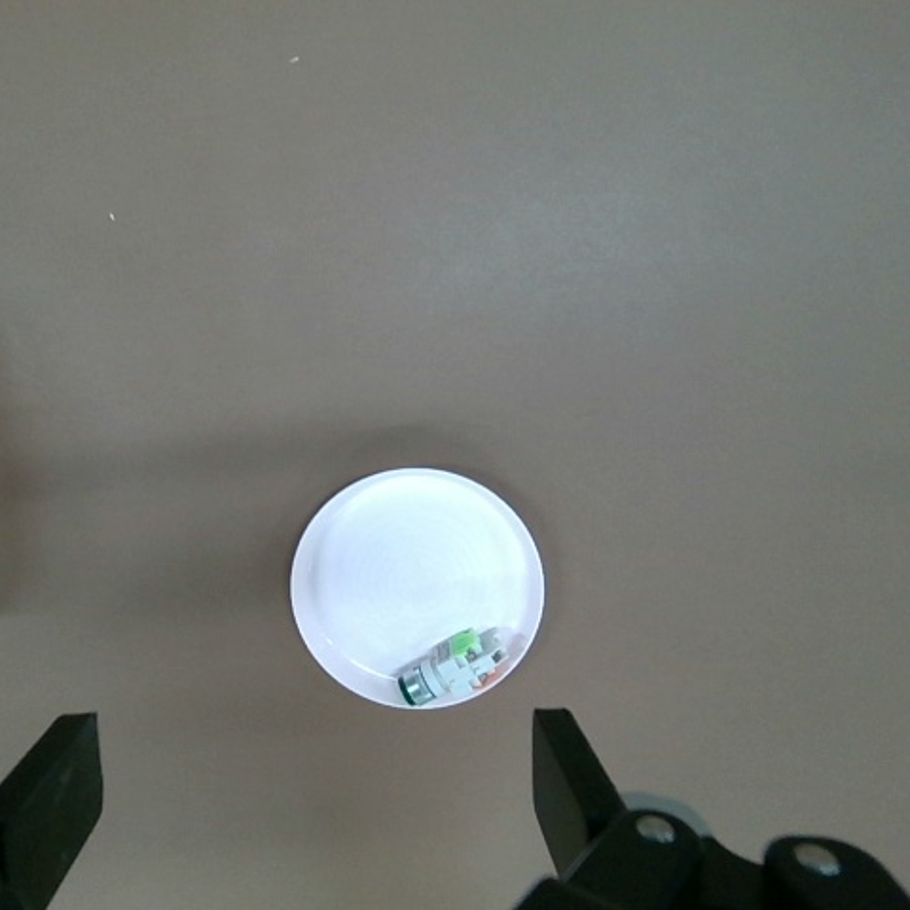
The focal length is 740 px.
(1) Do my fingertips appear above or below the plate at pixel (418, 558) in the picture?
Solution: Below.
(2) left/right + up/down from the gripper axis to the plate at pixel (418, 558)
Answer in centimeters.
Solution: right 5.4, down 5.9
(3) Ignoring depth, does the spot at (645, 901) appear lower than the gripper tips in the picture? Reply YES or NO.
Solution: YES.
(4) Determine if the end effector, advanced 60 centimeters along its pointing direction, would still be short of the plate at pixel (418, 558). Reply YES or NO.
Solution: NO.
